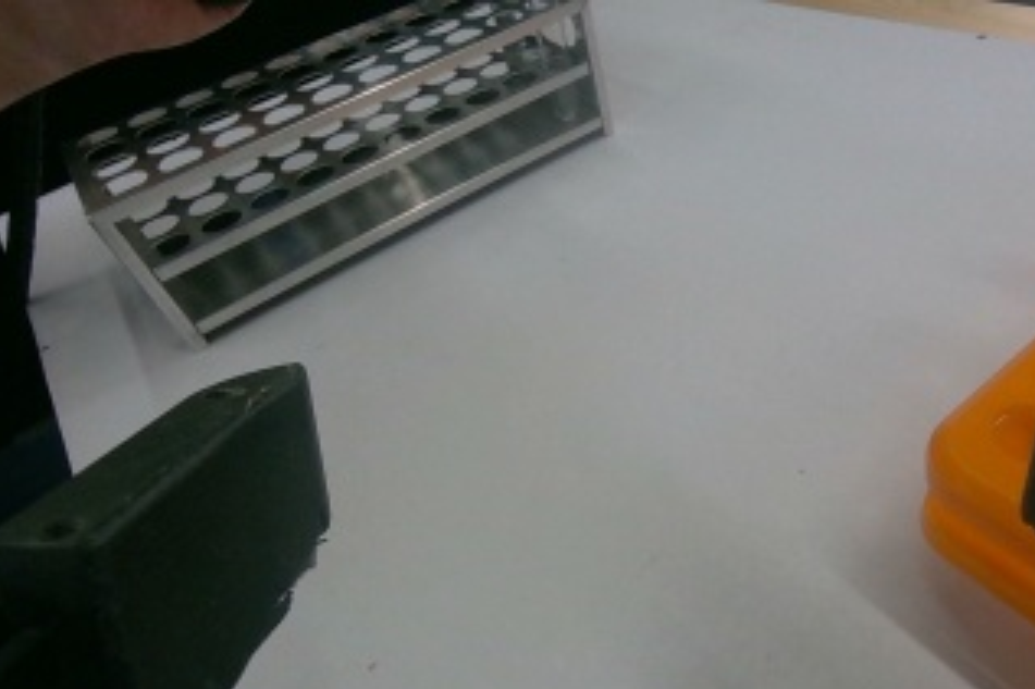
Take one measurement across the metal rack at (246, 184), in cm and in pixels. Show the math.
Real size ≈ 24.1 cm
Edge pixels: (117, 251), (597, 53)
Size in pixels = √((597 − 117)² + (251 − 53)²) = 519 px
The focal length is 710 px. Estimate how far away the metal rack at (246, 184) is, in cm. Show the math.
Distance = focal length × real size / size in pixels = 710 × 24.1 / 519 = 33.0 cm
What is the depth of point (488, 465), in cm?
24.3
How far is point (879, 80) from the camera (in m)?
0.388
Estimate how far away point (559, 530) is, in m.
0.219
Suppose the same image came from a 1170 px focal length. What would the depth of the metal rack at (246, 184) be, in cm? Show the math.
Distance = focal length × real size / size in pixels = 1170 × 24.1 / 519 = 54.3 cm
